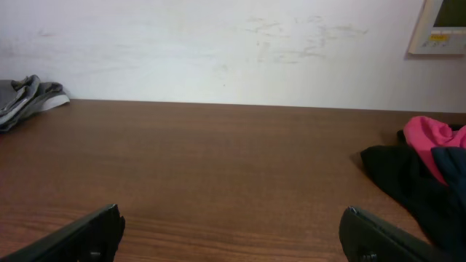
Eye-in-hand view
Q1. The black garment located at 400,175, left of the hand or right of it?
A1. right

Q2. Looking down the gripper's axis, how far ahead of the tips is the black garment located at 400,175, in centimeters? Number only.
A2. 21.6

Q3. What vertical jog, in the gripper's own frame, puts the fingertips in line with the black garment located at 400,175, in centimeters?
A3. down 13.2

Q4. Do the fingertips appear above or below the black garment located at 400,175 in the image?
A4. below

